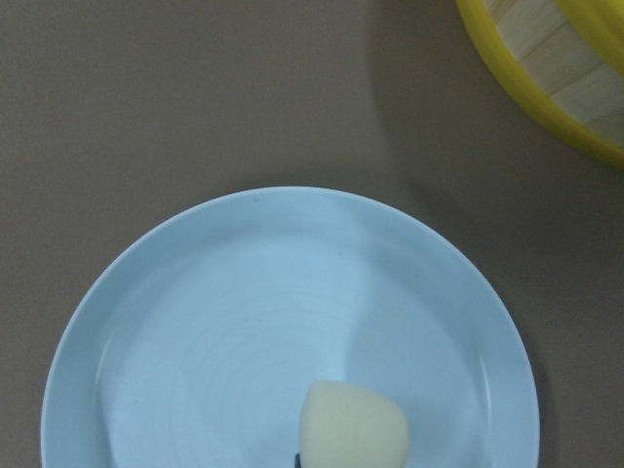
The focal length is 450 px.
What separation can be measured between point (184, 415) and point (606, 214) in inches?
7.79

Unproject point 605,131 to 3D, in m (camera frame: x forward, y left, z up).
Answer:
(0.172, -0.112, 0.040)

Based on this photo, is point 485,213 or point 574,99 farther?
point 485,213

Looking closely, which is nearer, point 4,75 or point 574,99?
point 574,99

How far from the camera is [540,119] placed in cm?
19.0

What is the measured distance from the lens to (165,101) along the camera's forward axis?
0.19 metres

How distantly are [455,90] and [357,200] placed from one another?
7.1 centimetres

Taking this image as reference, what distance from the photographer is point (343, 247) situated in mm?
187

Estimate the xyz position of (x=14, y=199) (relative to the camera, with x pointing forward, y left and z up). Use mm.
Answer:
(190, 126, 15)

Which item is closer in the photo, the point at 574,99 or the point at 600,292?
the point at 574,99

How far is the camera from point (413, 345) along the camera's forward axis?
0.19m

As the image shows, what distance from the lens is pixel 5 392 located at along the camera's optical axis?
188 mm

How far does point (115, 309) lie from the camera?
7.01 inches

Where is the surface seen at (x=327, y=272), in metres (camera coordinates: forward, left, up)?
(0.188, -0.006, -0.015)

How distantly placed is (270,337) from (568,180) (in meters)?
0.14

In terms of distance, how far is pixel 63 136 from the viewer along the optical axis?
191 mm

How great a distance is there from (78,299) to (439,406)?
15.6 cm

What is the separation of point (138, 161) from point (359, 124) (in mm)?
95

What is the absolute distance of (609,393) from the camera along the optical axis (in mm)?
192

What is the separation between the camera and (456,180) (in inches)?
7.64

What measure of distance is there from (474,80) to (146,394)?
19.1 centimetres
